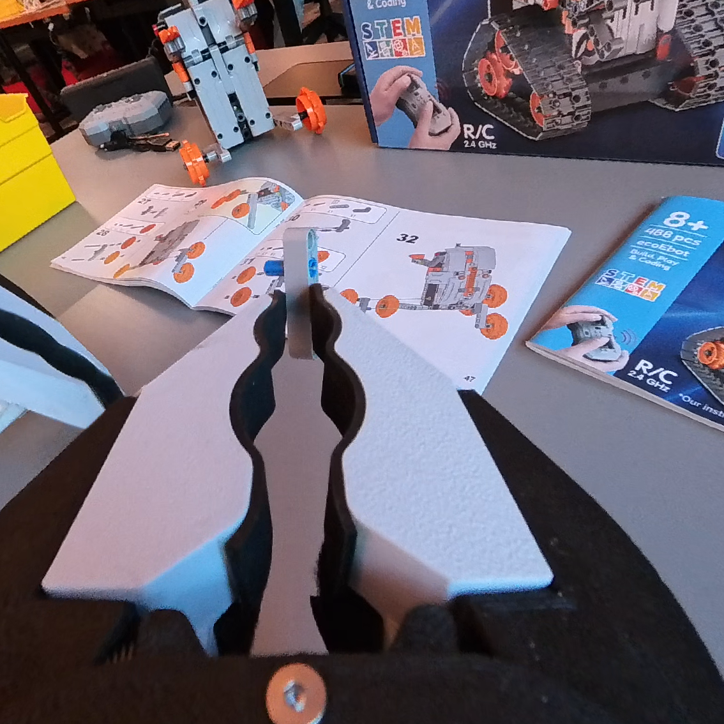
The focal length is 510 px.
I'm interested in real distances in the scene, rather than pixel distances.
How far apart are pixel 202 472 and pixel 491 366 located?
177 mm

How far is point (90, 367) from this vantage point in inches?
9.74

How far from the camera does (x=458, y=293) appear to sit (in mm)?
270

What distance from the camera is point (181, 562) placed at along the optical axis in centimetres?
6.5

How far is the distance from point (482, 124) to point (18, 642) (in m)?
0.367

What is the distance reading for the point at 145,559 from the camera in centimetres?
6.5

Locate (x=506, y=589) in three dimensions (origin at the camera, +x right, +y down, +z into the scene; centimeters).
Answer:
(1.7, 2.8, 6.8)

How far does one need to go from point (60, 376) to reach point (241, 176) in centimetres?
27.3

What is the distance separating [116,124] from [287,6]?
6.920ft

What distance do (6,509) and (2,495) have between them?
8.67 inches

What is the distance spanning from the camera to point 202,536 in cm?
6.9

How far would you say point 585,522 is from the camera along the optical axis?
77mm

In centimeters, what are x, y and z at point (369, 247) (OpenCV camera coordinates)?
(0.3, -7.1, 31.3)

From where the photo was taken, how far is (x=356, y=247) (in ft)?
1.027

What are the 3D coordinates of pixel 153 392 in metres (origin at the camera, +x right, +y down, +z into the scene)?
(-0.039, 0.005, 0.093)

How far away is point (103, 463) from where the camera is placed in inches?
3.07

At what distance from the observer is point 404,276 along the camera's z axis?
28.9 cm

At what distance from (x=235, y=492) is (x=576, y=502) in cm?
5.0
